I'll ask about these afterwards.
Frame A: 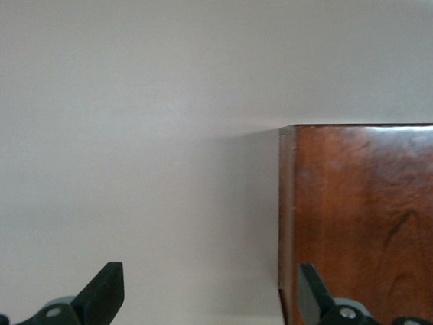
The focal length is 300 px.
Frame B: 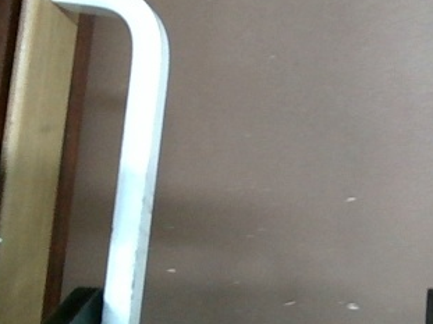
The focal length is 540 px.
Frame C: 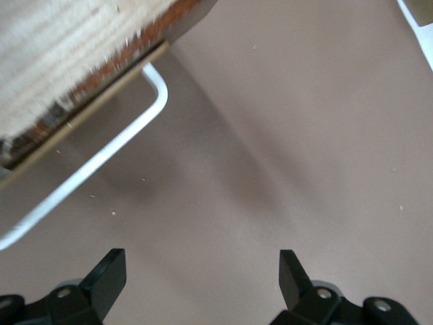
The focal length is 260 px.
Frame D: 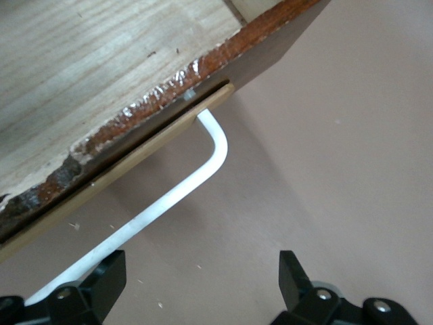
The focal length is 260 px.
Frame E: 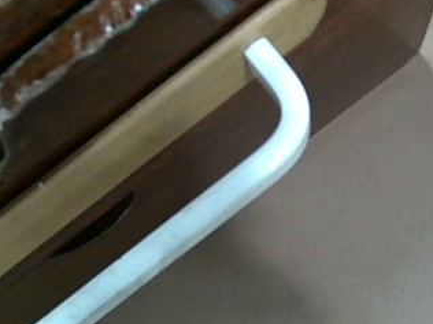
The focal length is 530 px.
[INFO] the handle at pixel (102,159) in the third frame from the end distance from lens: 31 cm
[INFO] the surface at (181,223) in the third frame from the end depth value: 35 cm
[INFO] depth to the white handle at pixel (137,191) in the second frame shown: 15 cm
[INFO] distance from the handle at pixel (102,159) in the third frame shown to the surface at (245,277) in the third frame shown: 26 cm
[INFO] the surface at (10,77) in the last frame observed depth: 11 cm
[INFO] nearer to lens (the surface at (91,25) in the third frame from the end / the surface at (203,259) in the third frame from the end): the surface at (91,25) in the third frame from the end
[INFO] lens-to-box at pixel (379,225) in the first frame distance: 39 cm
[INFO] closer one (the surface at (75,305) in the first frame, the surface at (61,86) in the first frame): the surface at (75,305) in the first frame
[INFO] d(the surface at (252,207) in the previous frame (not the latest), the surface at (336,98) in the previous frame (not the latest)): 17 cm
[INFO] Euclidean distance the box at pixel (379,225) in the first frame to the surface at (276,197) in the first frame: 24 cm
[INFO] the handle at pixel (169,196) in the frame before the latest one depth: 14 cm
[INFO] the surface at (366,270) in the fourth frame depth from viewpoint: 31 cm
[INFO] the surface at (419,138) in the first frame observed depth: 37 cm
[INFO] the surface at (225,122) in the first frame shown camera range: 61 cm
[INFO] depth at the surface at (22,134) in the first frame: 66 cm
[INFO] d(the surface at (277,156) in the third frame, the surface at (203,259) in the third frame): 18 cm
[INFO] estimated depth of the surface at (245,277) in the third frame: 39 cm
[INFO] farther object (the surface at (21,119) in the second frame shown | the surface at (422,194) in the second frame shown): the surface at (422,194) in the second frame shown
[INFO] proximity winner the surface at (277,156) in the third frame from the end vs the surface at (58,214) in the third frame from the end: the surface at (58,214) in the third frame from the end
